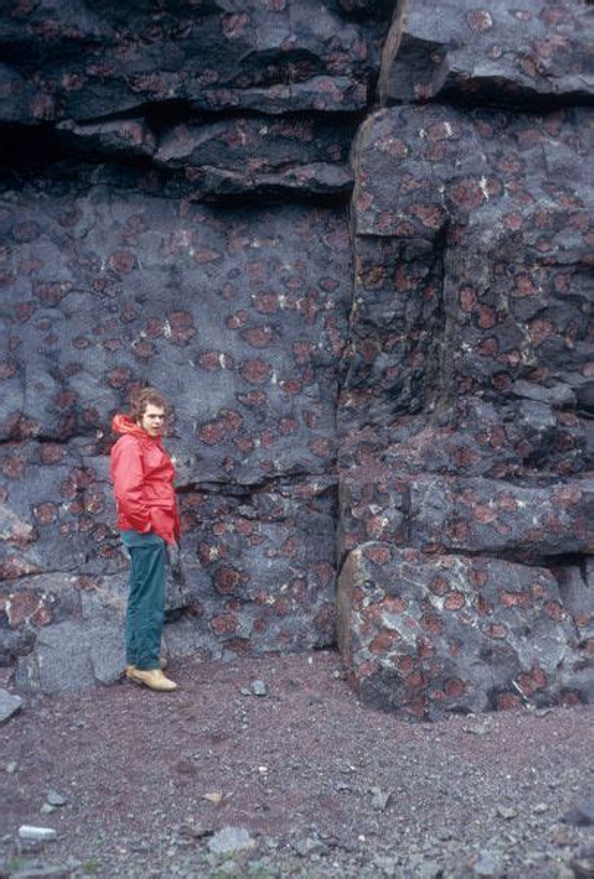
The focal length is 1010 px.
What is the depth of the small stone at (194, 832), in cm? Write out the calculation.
Edges: (179, 831), (213, 834)
True size ≈ 14.7 cm
Size in the image = √((213 − 179)² + (834 − 831)²) = 34 px
Distance from the camera = focal length × true size / size in the image = 1010 × 14.7 / 34 = 436.7 cm
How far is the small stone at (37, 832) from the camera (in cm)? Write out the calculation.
Edges: (18, 831), (56, 836)
True size ≈ 16.5 cm
Size in the image = √((56 − 18)² + (836 − 831)²) = 38 px
Distance from the camera = focal length × true size / size in the image = 1010 × 16.5 / 38 = 438.6 cm
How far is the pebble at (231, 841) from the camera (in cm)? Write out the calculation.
Edges: (208, 847), (253, 838)
True size ≈ 19.4 cm
Size in the image = √((253 − 208)² + (847 − 838)²) = 46 px
Distance from the camera = focal length × true size / size in the image = 1010 × 19.4 / 46 = 426.0 cm
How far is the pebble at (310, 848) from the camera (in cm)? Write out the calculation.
Edges: (295, 848), (327, 846)
True size ≈ 13.4 cm
Size in the image = √((327 − 295)² + (848 − 846)²) = 32 px
Distance from the camera = focal length × true size / size in the image = 1010 × 13.4 / 32 = 422.9 cm
